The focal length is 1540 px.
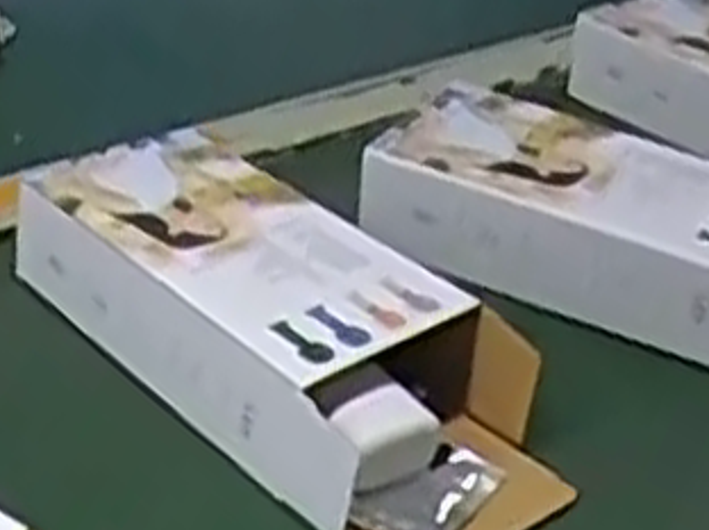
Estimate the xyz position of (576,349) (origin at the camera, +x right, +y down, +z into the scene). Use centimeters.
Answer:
(9.9, 3.7, 70.7)

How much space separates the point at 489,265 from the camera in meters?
0.72

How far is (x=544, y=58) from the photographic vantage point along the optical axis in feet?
3.00

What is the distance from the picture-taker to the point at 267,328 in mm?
586

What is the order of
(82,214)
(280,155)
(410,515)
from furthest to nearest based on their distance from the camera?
(280,155)
(82,214)
(410,515)

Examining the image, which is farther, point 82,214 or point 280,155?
point 280,155

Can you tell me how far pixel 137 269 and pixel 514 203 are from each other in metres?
0.18

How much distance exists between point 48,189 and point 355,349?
0.17 metres

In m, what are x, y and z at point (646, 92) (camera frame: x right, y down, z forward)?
(0.158, -0.094, 0.856)

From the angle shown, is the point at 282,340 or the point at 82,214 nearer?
the point at 282,340

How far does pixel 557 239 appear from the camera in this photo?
2.257 ft

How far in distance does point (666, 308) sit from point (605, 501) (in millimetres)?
108

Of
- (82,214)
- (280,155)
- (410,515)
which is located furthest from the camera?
(280,155)

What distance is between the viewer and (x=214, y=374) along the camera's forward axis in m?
0.59

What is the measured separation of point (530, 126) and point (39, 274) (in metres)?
0.25

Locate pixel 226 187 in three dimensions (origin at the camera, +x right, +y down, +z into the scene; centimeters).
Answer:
(-5.6, -3.4, 67.3)

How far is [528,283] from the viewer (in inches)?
27.87

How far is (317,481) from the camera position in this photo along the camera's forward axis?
1.848 feet

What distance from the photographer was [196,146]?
706 millimetres

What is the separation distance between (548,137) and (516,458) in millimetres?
190

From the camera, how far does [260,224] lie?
0.65 meters

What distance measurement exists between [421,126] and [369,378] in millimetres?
178
